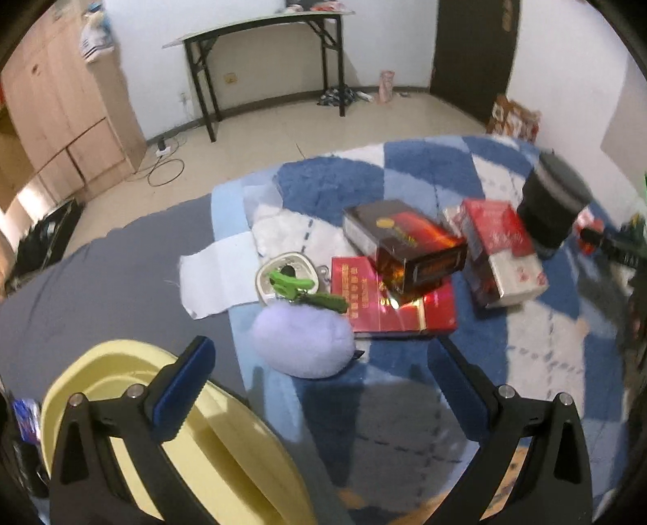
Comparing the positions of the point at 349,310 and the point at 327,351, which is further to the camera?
the point at 349,310

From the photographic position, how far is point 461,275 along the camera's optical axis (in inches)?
7.41

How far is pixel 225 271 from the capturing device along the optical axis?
7.77 inches

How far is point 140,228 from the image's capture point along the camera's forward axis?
237mm

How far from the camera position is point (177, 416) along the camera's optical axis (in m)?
0.062

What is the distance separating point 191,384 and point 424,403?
5.74 inches

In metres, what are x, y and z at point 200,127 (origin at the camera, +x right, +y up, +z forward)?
(-0.864, 0.980, 1.413)

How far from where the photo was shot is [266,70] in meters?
1.298

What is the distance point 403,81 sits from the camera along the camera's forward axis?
5.342 feet

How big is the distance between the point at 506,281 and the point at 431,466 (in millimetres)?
139

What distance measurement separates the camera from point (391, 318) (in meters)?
0.152

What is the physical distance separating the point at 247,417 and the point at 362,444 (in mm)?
77

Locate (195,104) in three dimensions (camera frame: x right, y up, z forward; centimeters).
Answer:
(-88.3, 113.1, 130.6)

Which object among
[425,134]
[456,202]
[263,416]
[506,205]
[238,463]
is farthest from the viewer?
[425,134]

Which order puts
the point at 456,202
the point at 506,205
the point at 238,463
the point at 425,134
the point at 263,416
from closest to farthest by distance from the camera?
1. the point at 238,463
2. the point at 263,416
3. the point at 506,205
4. the point at 456,202
5. the point at 425,134

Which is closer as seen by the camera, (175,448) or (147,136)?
(175,448)

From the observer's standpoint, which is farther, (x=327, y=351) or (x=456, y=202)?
(x=456, y=202)

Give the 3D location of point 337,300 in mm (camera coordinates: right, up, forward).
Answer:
(7, -20, 128)

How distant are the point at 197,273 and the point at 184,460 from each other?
0.520ft

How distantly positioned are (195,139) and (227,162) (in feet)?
1.627

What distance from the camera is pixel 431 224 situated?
162 millimetres

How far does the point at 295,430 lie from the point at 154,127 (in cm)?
199.6

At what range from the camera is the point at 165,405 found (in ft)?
0.188
